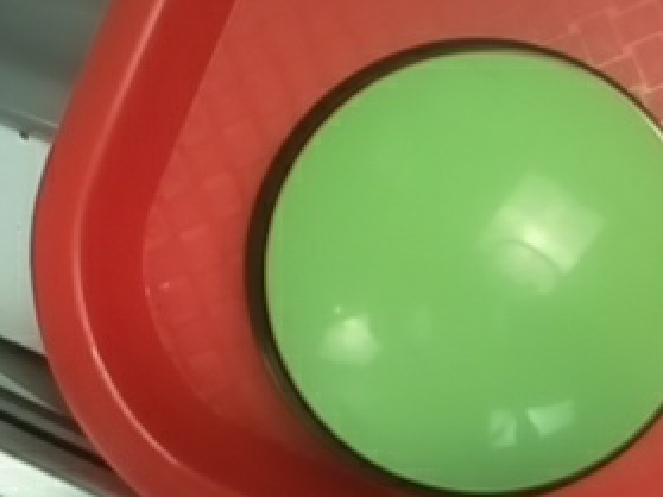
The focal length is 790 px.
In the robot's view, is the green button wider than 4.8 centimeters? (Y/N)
Y

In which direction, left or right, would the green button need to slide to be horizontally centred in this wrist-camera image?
left

